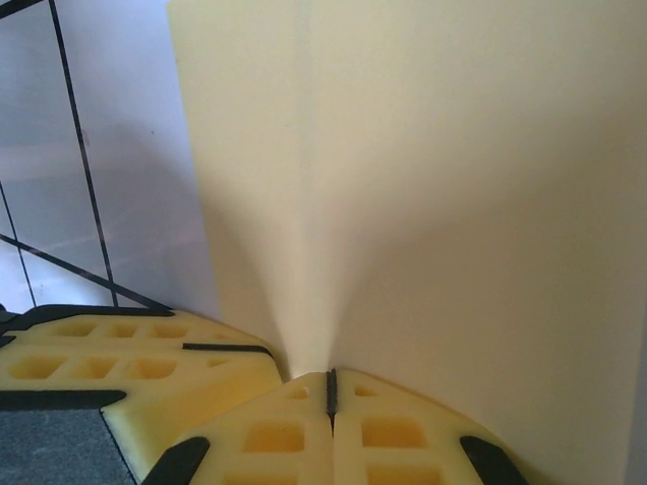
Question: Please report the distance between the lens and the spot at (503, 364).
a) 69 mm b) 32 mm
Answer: a

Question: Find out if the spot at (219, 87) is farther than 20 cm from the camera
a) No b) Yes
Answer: a

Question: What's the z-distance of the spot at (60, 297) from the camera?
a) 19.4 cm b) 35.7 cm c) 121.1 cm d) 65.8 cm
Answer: a

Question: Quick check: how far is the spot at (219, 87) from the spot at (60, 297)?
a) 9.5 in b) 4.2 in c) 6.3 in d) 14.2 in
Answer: c

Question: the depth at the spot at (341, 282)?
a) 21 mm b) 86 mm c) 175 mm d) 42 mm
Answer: b

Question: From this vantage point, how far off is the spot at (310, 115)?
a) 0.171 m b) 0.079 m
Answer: b

